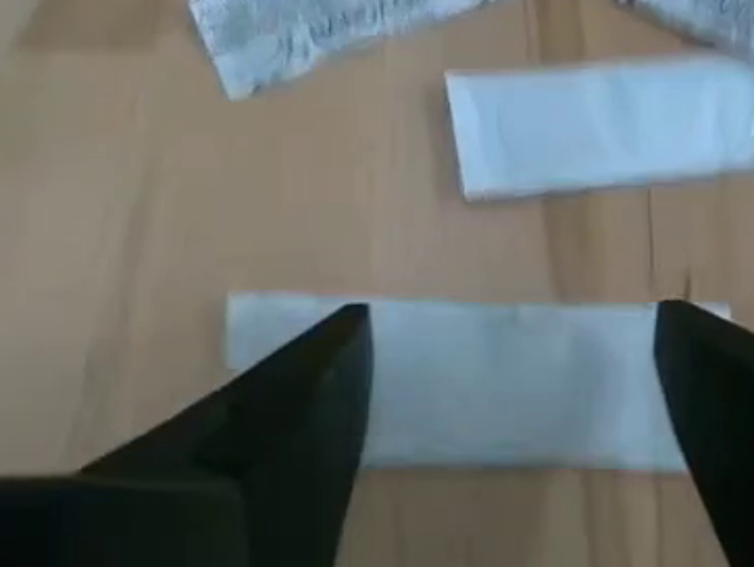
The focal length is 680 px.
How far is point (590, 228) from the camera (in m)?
0.130
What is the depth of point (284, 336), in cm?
11.9
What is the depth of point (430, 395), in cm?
11.6
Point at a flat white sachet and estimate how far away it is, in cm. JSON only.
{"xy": [480, 382], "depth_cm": 11.7}
